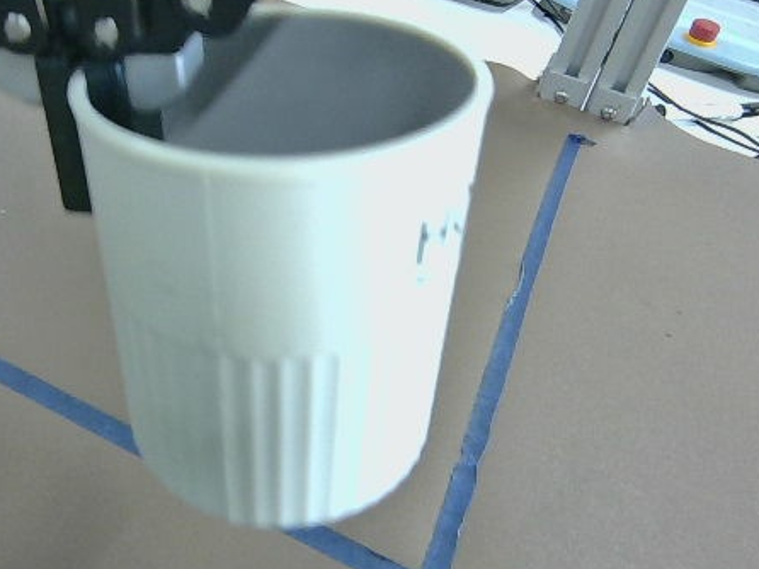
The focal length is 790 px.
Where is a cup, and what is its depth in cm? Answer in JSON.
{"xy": [283, 237], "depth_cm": 13.4}
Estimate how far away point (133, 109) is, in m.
0.158
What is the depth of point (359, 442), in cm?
16.7
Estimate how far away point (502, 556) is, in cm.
29.4
